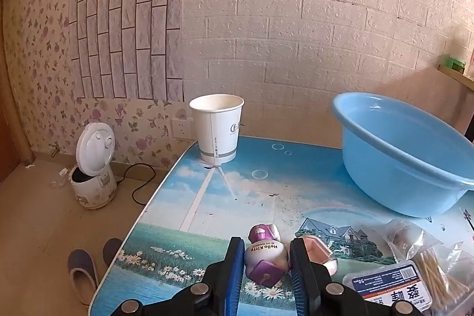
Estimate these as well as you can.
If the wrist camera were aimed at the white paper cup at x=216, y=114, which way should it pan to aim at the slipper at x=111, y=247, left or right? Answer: left
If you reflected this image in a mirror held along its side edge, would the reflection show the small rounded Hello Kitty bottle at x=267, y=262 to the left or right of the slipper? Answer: left
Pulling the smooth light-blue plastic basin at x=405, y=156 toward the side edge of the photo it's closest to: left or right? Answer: right
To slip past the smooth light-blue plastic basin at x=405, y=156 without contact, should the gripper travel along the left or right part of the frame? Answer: left
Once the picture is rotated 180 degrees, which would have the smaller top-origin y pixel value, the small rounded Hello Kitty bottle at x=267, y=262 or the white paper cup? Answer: the small rounded Hello Kitty bottle
